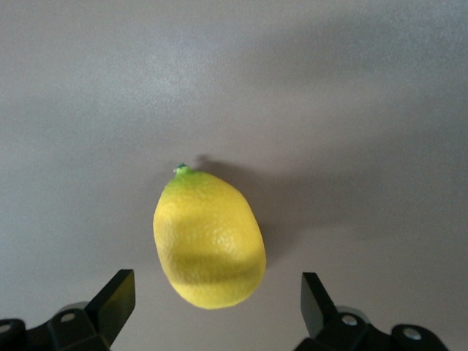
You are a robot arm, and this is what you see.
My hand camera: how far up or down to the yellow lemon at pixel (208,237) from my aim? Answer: 3.3 centimeters up in the tool frame.
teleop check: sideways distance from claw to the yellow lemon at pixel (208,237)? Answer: Best guess: 0.4 centimeters to the left.
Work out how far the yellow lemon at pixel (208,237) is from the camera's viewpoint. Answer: The depth is 14.9 centimeters.
